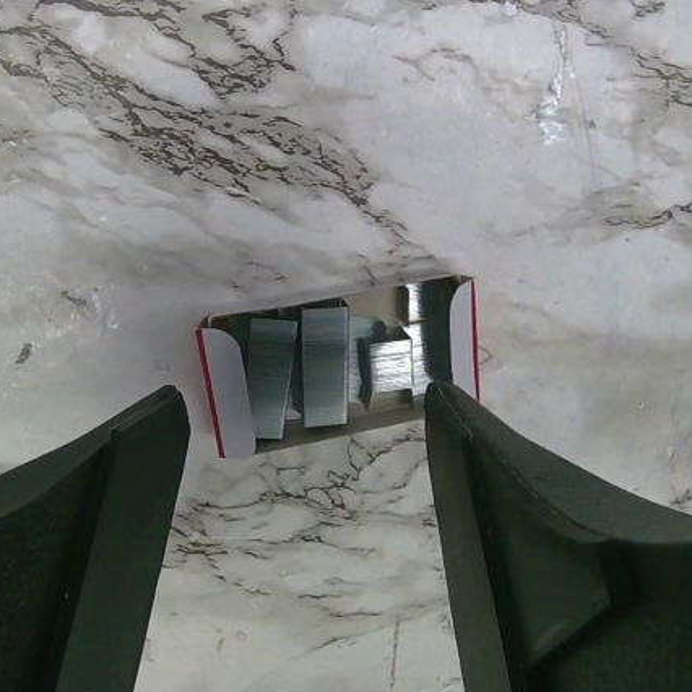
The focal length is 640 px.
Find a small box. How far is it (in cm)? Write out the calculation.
Location: (429, 317)
Opposite edges: (207, 388), (476, 336)
Apparent span = sqrt((476 - 207)**2 + (388 - 336)**2) = 274 px
True span ~ 7.6 cm
Depth = focal length * true span / apparent span = 640 * 7.6 / 274 = 17.8 cm
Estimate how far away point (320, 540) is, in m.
0.198
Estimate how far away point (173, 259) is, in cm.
16.2
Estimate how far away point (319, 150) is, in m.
0.160
